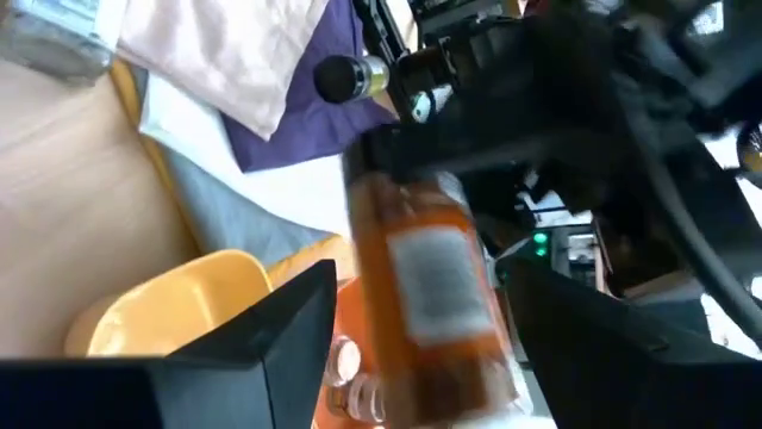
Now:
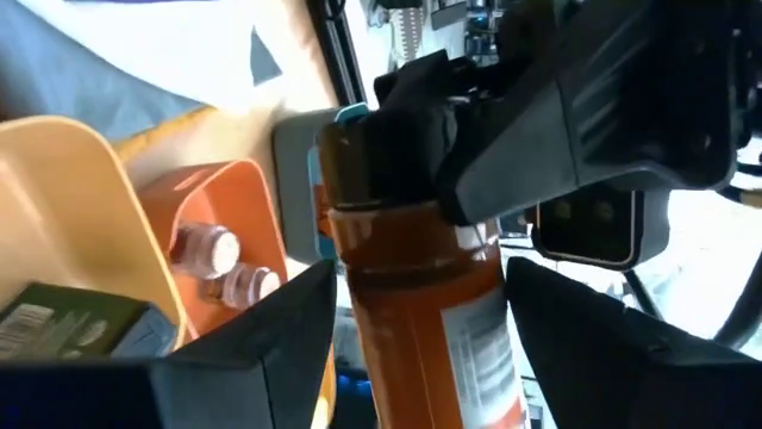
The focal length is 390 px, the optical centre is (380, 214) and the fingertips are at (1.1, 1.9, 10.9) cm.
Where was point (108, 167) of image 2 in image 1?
[262, 286]
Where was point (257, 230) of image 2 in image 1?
[369, 339]
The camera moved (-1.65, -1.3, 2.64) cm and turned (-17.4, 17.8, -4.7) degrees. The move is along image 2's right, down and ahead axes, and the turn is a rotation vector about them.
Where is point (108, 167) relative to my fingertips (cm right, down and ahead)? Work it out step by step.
Same point in image 1: (262, 286)
Lens distortion: small
Without the rotation = (262, 286) rotated by (17.4, -17.8, 4.7) degrees = (110, 150)
Disparity in y = 150 - 167 = -17 px
Pixels from centre = 150 - 214 = -64 px
Depth = (focal length * move down - pixels from centre * move ahead) / disparity = (390 * (-1.3) - (-64) * 2.64) / (-17) = (-507 - (-168.96)) / (-17) = -338.04 / (-17) = 19.9 cm
Right of the camera = (x - centre x) * depth / focal length = (108 - 380) * 19.9 / 390 = -13.9 cm
Down from the camera = (y - centre y) * depth / focal length = (167 - 214) * 19.9 / 390 = -2.4 cm
From the fingertips = (right, down, depth) - fingertips = (-13.9, -2.4, 19.9) - (1.1, 1.9, 10.9) = (-15.0, -4.3, 9.0) cm
If I closed now, would that point be between the fingertips? no
